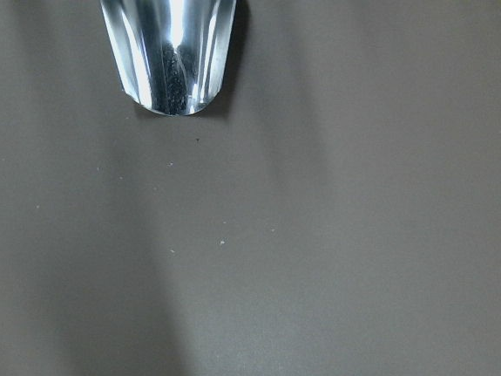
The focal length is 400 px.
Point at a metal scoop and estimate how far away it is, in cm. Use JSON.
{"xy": [172, 52], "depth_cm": 28.0}
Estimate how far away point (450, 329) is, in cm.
30.6
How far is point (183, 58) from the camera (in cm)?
28.0
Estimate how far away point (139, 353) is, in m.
0.309
